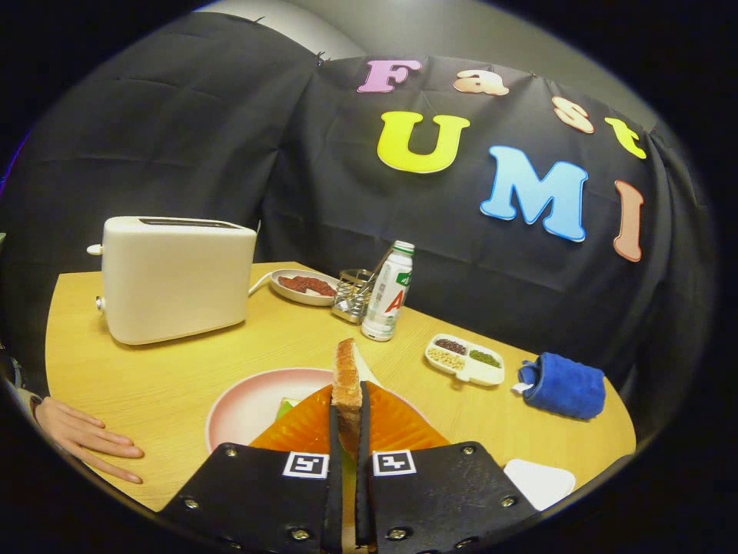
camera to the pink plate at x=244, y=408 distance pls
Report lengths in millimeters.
185 mm.

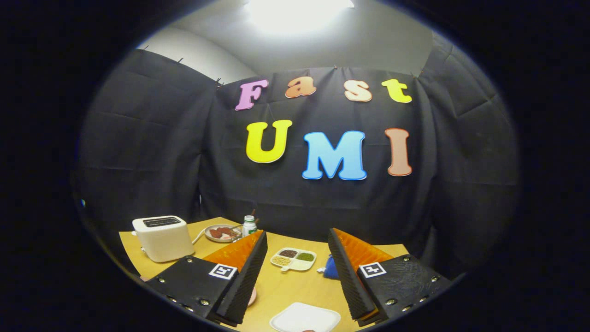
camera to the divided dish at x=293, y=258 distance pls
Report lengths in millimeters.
487 mm.

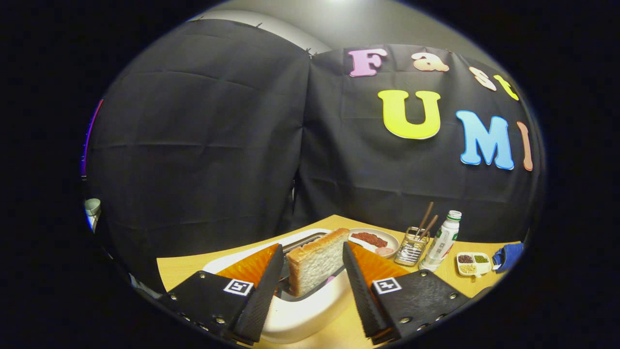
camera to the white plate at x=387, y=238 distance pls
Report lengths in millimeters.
467 mm.

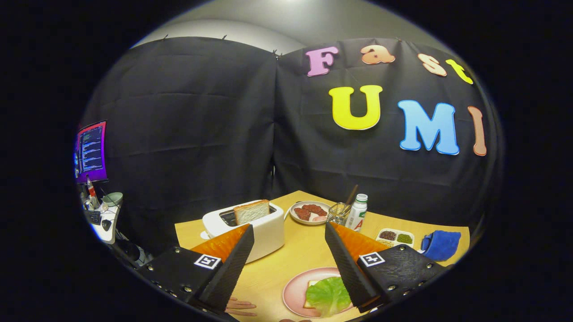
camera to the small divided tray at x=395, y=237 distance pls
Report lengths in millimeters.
377 mm.

